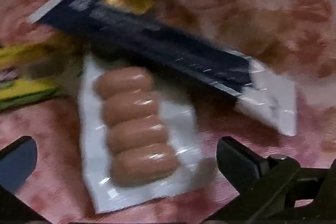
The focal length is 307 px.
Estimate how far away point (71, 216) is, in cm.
14.1
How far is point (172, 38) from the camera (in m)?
0.179
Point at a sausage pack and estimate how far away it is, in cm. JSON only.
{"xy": [138, 132], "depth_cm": 14.6}
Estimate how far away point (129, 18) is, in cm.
18.7
